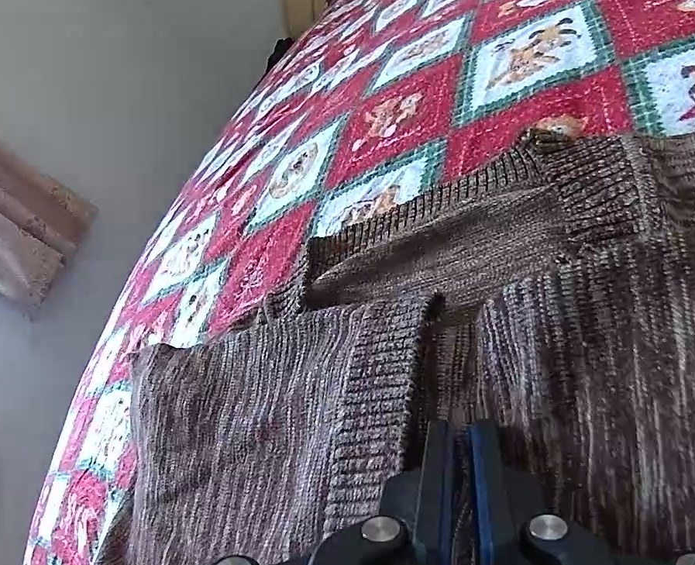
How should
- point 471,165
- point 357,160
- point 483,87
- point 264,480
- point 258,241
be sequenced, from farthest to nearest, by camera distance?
point 258,241
point 357,160
point 483,87
point 471,165
point 264,480

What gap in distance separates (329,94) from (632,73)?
317 mm

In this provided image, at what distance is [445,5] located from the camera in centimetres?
42.8

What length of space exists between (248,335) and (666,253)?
0.554 feet

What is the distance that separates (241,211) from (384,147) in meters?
0.174

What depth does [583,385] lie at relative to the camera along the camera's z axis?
97 mm

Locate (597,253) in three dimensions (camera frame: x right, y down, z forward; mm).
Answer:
(67, -9, 117)

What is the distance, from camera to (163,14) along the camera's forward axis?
67.32 inches

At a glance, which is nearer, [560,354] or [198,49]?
[560,354]

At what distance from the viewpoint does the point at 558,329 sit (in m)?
0.105

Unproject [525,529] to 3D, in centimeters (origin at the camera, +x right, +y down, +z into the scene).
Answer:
(2.8, 4.1, 6.7)

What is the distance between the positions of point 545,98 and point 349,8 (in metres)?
0.897

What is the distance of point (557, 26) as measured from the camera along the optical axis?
22.3 cm

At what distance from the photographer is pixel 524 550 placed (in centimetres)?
6.5

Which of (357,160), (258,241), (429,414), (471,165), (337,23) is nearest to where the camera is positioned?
(429,414)

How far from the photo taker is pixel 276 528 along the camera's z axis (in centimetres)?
14.3

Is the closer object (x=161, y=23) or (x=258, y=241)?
(x=258, y=241)

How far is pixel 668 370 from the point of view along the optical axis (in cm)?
8.3

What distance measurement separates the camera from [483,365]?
12.2cm

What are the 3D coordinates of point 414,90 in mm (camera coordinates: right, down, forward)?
(38, -124, 288)

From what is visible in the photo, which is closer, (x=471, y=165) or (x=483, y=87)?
(x=471, y=165)

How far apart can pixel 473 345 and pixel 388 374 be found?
2.7 centimetres

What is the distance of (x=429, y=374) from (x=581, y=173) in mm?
77
